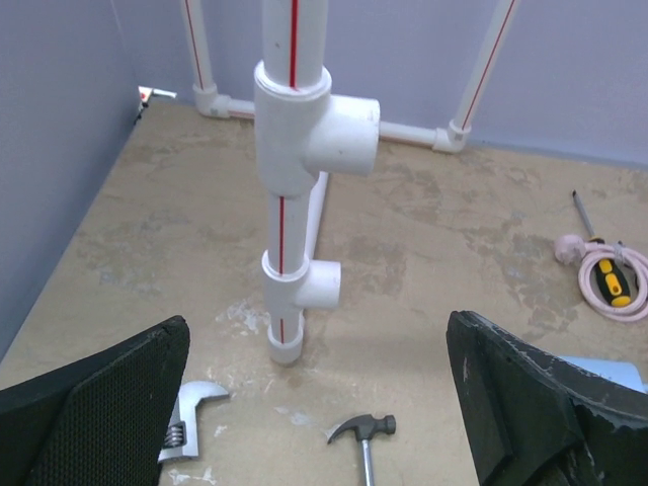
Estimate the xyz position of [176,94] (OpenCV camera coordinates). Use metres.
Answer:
(-0.231, -0.234, 0.698)

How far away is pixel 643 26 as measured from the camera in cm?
54.4

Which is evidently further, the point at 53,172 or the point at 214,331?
the point at 53,172

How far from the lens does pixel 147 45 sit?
65.0cm

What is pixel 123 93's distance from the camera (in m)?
0.652

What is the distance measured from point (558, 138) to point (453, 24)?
0.276 meters

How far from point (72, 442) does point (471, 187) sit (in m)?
0.611

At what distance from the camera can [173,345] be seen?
5.20 inches

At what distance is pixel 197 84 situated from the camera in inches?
24.64

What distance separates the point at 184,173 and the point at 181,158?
3.1cm

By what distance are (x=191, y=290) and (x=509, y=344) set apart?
431 millimetres

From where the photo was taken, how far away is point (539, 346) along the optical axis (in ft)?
1.562

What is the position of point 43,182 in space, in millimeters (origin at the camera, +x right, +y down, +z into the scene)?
(-308, -66, 492)

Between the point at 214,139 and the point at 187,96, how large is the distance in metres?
0.109

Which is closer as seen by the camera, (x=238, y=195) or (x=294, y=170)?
(x=294, y=170)

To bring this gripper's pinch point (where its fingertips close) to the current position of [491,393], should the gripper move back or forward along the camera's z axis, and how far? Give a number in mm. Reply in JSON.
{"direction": "back", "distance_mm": 42}

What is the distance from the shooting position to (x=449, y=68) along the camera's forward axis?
614mm

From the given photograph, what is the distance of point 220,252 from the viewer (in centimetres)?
52.2

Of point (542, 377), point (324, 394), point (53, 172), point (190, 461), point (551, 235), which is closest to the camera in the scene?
point (542, 377)

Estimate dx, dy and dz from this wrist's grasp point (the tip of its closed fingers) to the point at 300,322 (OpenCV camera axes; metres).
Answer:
(-0.022, 0.047, 0.252)

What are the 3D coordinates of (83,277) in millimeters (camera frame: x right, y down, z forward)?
(-263, 38, 490)

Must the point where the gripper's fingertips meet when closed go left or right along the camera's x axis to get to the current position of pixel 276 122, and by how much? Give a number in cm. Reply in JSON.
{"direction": "left", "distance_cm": 2.1}

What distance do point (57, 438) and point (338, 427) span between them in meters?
0.350

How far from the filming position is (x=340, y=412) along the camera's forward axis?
419 mm

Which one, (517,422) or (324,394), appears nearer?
(517,422)

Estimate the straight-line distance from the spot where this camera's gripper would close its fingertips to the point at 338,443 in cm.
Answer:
30.1

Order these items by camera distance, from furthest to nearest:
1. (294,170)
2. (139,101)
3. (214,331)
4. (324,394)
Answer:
(139,101)
(214,331)
(324,394)
(294,170)
